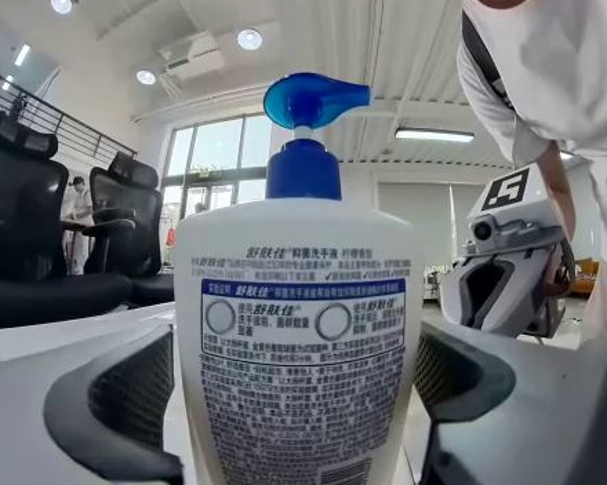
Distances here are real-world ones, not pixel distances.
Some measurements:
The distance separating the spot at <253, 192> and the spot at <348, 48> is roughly 12.9 feet.
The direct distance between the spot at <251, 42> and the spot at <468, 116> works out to 14.6 feet.
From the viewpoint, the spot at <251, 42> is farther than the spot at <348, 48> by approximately 5.5 feet.
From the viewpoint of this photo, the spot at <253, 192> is 16.5 feet away.
